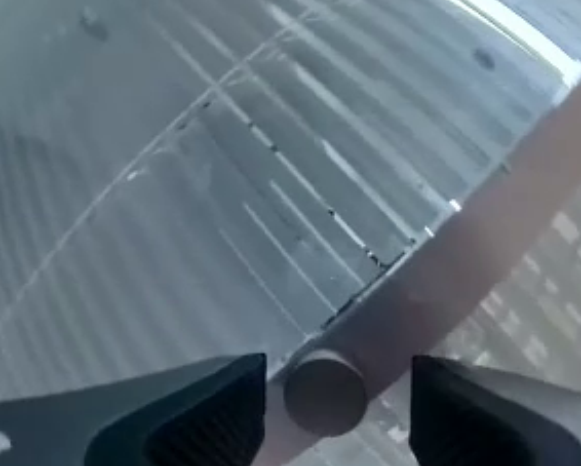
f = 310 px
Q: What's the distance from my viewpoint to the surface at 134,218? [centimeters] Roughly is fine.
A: about 18 centimeters
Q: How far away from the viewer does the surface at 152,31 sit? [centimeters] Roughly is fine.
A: about 21 centimeters
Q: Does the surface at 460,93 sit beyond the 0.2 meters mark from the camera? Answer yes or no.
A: no
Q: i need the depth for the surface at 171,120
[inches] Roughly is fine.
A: about 7 inches
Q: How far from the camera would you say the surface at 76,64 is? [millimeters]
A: about 225 millimeters
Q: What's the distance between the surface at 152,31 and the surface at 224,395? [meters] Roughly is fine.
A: about 0.25 meters
